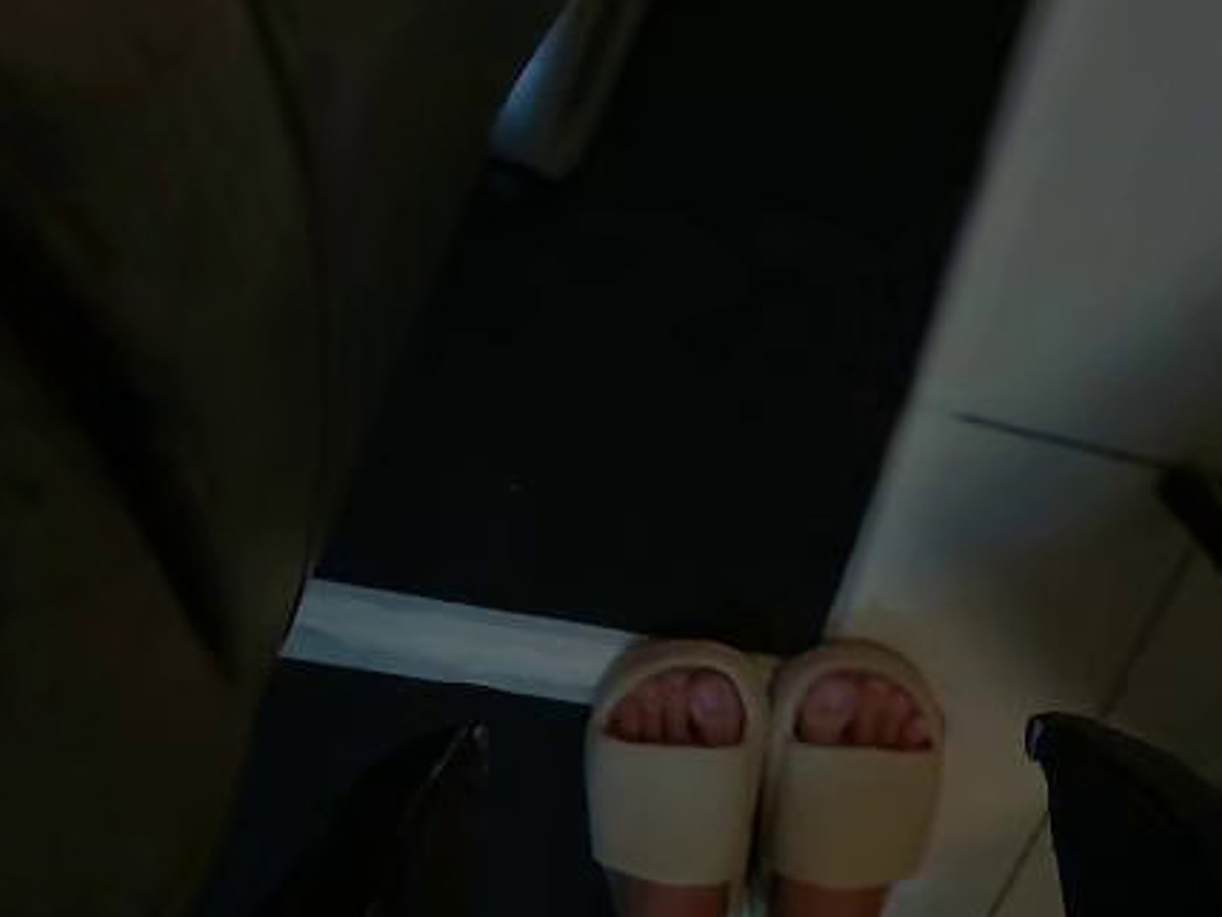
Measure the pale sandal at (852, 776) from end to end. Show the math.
Real size ≈ 13.4 cm
Endpoints: (841, 885), (866, 644)
Apparent size = √((866 - 841)² + (885 - 644)²) = 242 px
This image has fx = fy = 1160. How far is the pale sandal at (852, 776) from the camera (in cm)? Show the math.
Depth = focal length · real size / apparent size = 1160 · 13.4 / 242 = 64.2 cm
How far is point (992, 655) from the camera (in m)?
0.637
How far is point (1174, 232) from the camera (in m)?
0.518
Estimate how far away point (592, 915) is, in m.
0.727
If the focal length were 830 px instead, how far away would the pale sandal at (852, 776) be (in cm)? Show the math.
Depth = focal length · real size / apparent size = 830 · 13.4 / 242 = 46.0 cm
